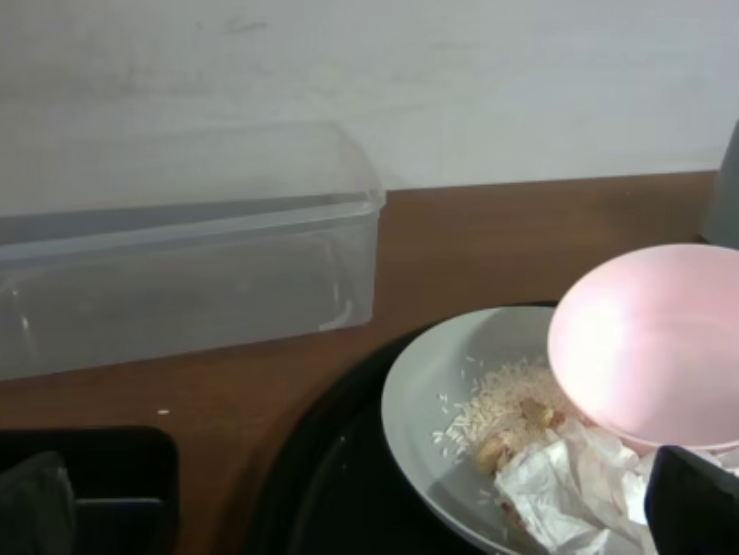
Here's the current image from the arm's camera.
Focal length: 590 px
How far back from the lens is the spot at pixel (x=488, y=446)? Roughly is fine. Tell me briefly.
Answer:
That's 30 cm.
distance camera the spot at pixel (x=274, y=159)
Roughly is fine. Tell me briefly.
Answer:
Around 60 cm.
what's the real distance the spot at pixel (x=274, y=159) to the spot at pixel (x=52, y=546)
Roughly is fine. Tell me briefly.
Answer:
Best guess: 54 cm.
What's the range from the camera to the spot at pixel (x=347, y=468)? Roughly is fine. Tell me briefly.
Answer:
Roughly 31 cm from the viewpoint.
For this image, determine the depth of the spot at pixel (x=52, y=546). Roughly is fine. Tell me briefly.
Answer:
Roughly 9 cm from the viewpoint.
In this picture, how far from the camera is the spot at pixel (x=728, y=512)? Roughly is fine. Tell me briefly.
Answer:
About 8 cm from the camera.
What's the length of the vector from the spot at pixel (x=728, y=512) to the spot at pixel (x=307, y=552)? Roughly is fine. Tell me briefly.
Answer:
I get 23 cm.
